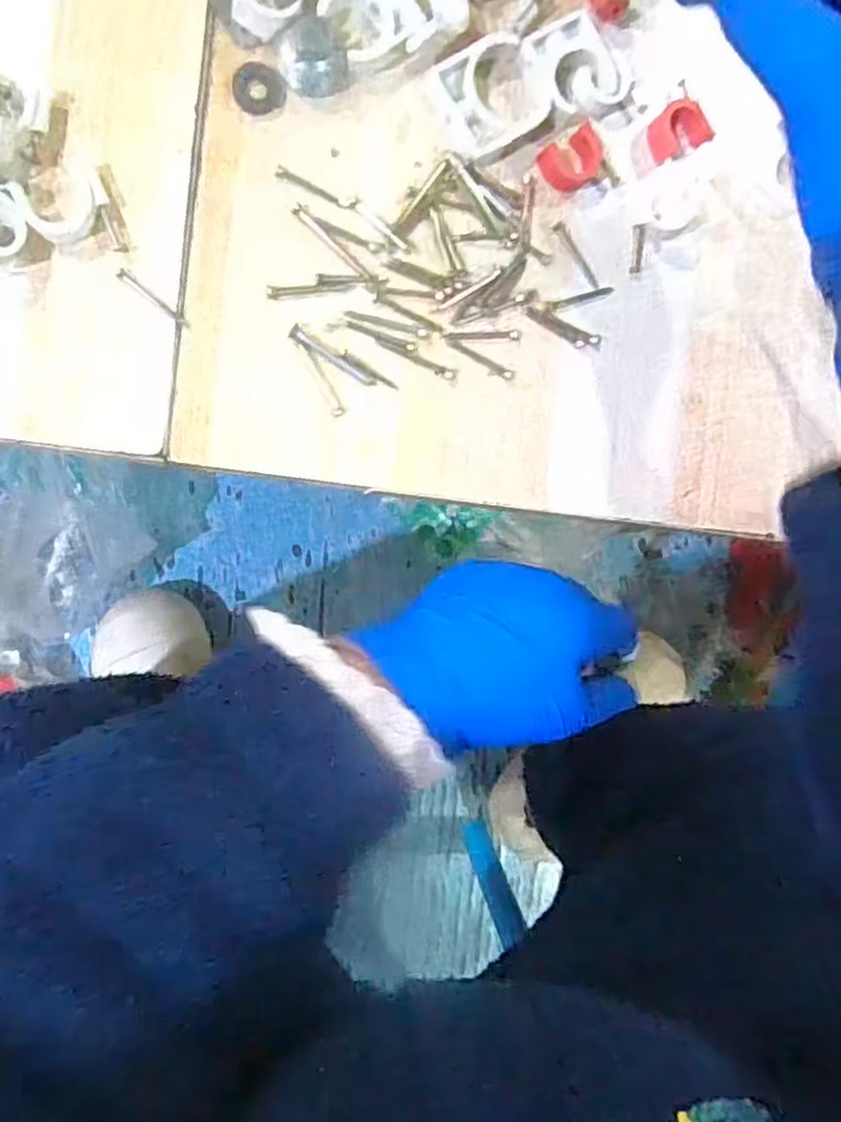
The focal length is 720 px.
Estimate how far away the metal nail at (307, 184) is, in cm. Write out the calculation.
Opposite edges: (275, 172), (342, 203)
True size ≈ 2.9 cm
Size in the image = √((342 − 275)² + (203 − 172)²) = 74 px
Depth = focal length × true size ÷ size in the image = 720 × 2.9 ÷ 74 = 28.2 cm
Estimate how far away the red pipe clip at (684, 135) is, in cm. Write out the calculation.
Opposite edges: (647, 147), (706, 116)
True size ≈ 2.8 cm
Size in the image = √((706 − 647)² + (147 − 116)²) = 67 px
Depth = focal length × true size ÷ size in the image = 720 × 2.8 ÷ 67 = 30.1 cm
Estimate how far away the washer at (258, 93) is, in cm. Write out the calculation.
Opposite edges: (231, 89), (286, 89)
True size ≈ 2.1 cm
Size in the image = 286 − 231 = 55 px
Depth = focal length × true size ÷ size in the image = 720 × 2.1 ÷ 55 = 27.5 cm
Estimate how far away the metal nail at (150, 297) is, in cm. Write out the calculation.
Opposite edges: (117, 269), (184, 321)
True size ≈ 3.2 cm
Size in the image = √((184 − 117)² + (321 − 269)²) = 85 px
Depth = focal length × true size ÷ size in the image = 720 × 3.2 ÷ 85 = 27.1 cm
